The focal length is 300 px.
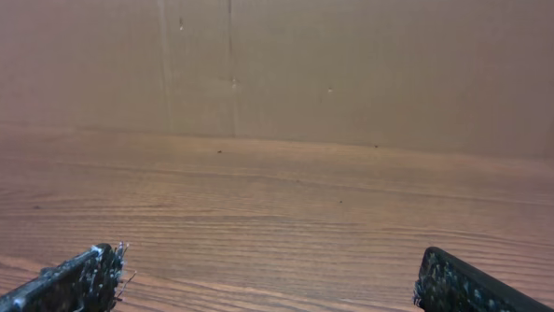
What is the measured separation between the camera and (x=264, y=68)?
1.932ft

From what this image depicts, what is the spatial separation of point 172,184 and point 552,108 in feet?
2.24

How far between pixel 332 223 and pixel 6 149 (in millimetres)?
647

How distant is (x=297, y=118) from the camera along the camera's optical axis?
620 mm

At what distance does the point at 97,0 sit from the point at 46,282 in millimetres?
682

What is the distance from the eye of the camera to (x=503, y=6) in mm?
492

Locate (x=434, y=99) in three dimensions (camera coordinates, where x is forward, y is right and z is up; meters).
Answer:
(0.568, 0.296, 0.107)

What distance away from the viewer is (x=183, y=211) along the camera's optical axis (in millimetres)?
418

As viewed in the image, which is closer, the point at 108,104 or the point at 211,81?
the point at 211,81

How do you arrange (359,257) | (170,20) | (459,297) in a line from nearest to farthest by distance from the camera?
(459,297) < (359,257) < (170,20)

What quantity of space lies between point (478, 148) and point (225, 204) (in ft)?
1.66

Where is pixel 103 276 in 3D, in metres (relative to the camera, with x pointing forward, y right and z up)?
(0.084, -0.048, -0.034)

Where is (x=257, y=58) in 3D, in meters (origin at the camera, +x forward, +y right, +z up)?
(0.582, -0.037, 0.189)

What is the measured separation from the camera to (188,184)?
48.0cm

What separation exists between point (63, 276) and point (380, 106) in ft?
1.93

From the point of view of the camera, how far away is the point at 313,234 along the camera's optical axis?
38.1 cm

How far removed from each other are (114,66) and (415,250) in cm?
64.8

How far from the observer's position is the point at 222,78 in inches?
23.89

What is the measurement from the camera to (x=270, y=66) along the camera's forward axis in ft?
1.92

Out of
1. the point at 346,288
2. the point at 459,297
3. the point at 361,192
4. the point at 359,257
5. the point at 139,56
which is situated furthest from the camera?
the point at 139,56

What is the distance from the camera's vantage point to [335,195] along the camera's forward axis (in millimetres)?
457

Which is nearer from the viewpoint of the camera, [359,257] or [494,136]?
[359,257]
